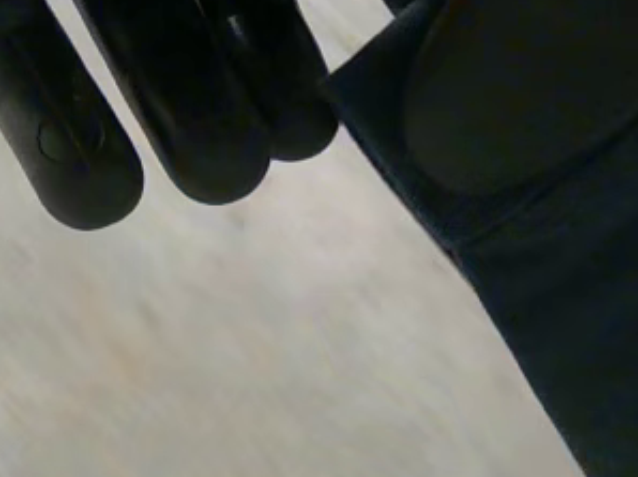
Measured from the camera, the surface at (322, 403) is 58 cm away.
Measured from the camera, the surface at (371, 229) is 64 cm away.
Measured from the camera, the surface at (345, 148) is 68 cm away.
